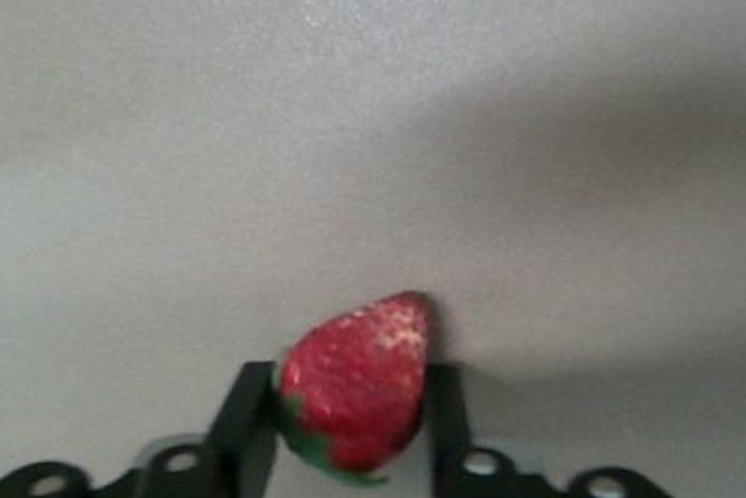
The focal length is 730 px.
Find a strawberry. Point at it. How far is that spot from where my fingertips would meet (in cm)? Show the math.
Where the fingertips would meet: at (353, 407), depth ≈ 16.4 cm
Strawberry: at (352, 379), depth ≈ 13.9 cm
Forward = object depth - fingertip depth = 13.9 - 16.4 = -2.5 cm
Right of the fingertips ≈ 0.1 cm
Down from the fingertips ≈ -1.4 cm
Straight-line distance = sqrt(forward^2 + right^2 + down^2) = sqrt((-2.5)^2 + 0.1^2 + (-1.4)^2) = 2.9 cm
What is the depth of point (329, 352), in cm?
14.1
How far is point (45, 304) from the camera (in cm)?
18.1
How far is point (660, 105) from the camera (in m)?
0.137
